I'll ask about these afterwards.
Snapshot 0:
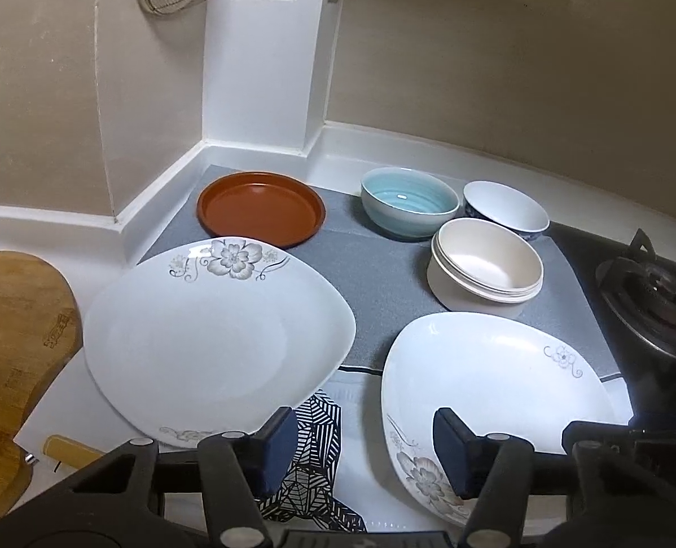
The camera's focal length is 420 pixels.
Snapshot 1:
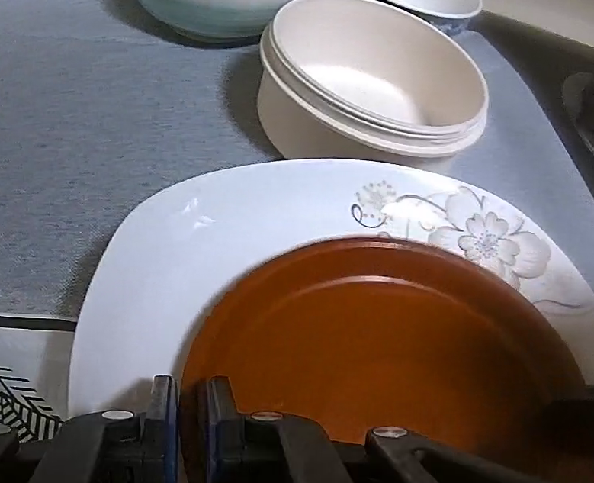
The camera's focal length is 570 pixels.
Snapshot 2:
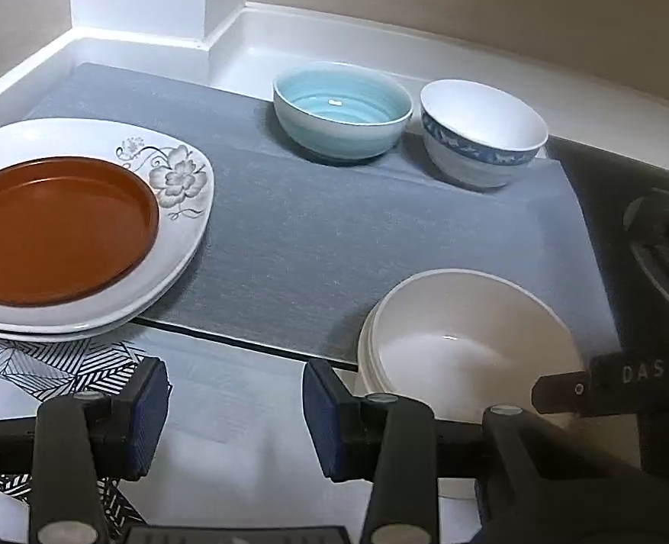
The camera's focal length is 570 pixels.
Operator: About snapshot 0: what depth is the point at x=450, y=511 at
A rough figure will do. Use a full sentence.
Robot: As far as I can tell, the point at x=450, y=511 is 0.23m from the camera.
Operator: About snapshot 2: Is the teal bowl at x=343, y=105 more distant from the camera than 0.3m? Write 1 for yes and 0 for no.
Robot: 1
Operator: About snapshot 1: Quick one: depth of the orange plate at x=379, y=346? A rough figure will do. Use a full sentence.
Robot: The orange plate at x=379, y=346 sits 0.19m from the camera.
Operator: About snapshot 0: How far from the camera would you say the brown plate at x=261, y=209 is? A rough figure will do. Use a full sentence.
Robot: The distance from the camera to the brown plate at x=261, y=209 is 0.49m.
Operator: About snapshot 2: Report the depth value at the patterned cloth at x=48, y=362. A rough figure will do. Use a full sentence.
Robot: As far as I can tell, the patterned cloth at x=48, y=362 is 0.28m from the camera.
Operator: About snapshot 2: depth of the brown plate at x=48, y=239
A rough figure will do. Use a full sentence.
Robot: The distance from the camera to the brown plate at x=48, y=239 comes out to 0.33m.
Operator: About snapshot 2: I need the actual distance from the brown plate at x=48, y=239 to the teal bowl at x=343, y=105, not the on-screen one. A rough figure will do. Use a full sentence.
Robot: From the brown plate at x=48, y=239 to the teal bowl at x=343, y=105 it is 0.29m.
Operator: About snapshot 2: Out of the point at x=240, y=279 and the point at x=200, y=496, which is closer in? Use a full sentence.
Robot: Measured from the camera, the closer of the point at x=240, y=279 and the point at x=200, y=496 is the point at x=200, y=496.
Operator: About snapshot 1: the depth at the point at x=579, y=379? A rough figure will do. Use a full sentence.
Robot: The depth of the point at x=579, y=379 is 0.19m.
